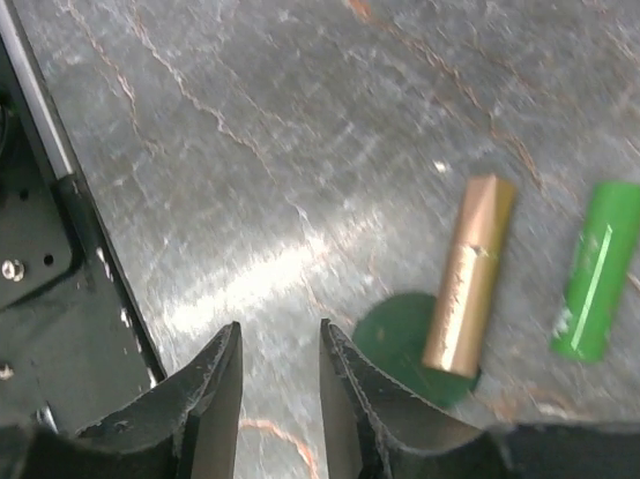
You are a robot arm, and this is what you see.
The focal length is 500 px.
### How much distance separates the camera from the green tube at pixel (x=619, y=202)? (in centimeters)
18.4 centimeters or so.

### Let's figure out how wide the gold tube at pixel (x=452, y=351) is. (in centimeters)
About 1.9 centimeters across.

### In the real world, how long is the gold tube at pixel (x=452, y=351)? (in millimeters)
79 millimeters.

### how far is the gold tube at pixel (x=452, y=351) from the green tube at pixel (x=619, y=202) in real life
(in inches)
3.3 inches or so.

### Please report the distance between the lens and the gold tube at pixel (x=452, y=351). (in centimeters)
That's 18.9 centimeters.

